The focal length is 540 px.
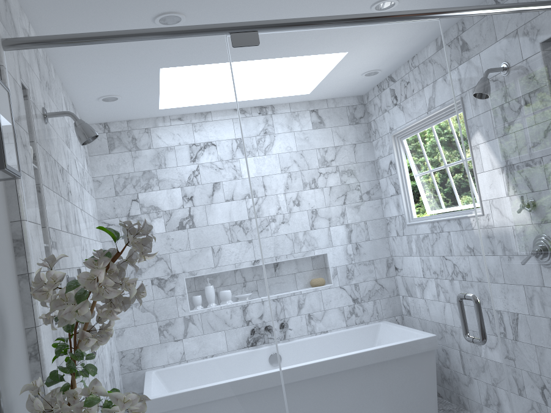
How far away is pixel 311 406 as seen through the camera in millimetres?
4605

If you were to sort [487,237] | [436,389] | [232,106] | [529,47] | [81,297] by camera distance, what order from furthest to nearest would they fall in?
[232,106], [529,47], [487,237], [436,389], [81,297]

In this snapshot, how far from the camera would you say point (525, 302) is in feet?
15.3

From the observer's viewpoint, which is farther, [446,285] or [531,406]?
[446,285]

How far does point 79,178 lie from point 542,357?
4.88 m

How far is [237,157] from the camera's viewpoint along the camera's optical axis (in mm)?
6702

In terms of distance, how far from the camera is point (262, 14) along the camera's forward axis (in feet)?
8.53

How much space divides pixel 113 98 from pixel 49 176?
1.68 metres

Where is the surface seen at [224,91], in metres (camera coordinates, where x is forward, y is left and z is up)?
(6.93, 0.66, 1.46)

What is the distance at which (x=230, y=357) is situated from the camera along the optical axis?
18.1 feet

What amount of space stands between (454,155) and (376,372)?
101 inches

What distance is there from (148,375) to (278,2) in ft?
13.7

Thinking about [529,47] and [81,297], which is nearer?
[81,297]

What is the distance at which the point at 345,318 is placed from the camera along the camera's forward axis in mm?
5715

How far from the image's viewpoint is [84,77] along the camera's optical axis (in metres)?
6.32

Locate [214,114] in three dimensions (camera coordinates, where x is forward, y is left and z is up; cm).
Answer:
(698, 79, 118)

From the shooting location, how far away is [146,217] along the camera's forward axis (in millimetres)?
6398

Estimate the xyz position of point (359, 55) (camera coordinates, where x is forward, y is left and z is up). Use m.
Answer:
(6.46, -1.01, 1.80)

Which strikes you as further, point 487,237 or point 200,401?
point 487,237

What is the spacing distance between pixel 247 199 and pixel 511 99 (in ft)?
10.1

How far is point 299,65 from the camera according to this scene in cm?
711

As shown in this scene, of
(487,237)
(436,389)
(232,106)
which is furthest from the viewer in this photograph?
(232,106)

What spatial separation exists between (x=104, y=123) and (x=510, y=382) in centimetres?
544
